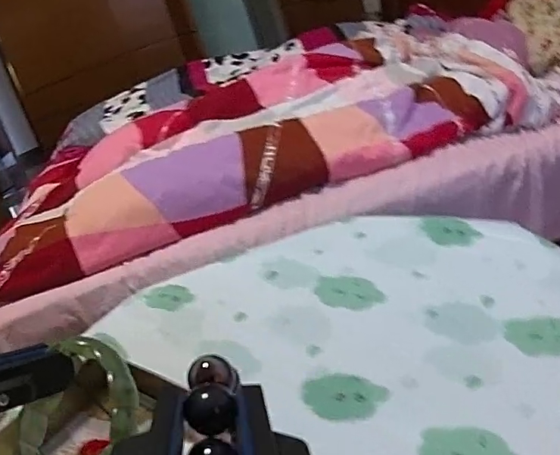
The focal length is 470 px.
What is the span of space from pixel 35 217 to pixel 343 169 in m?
0.755

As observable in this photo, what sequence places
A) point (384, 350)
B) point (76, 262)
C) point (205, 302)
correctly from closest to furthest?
point (384, 350) → point (205, 302) → point (76, 262)

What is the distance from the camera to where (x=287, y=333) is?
400 millimetres

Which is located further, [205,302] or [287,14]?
[287,14]

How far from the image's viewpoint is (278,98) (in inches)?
48.37

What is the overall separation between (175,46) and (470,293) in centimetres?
317.2

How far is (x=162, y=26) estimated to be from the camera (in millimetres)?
3024

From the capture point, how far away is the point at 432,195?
38.11 inches

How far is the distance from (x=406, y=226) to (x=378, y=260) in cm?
5.9

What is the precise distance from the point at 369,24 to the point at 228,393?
2.454 metres

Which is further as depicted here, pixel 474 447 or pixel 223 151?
pixel 223 151

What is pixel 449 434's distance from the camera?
0.893ft

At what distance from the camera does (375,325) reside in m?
0.382

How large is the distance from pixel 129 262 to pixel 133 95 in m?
1.314

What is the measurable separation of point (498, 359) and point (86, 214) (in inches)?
33.88

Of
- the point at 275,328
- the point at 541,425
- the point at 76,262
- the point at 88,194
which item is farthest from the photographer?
the point at 88,194

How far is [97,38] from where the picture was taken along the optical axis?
2.921 meters

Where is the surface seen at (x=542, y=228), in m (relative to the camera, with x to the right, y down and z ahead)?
(0.672, -0.017, 1.047)

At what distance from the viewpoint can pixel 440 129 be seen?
105.9 centimetres

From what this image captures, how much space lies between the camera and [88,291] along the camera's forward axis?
0.863m

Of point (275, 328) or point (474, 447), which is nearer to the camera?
point (474, 447)

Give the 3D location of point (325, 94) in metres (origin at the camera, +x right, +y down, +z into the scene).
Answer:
(0.125, -0.349, 1.184)

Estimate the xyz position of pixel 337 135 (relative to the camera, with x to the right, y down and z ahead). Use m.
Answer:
(0.132, -0.209, 1.036)
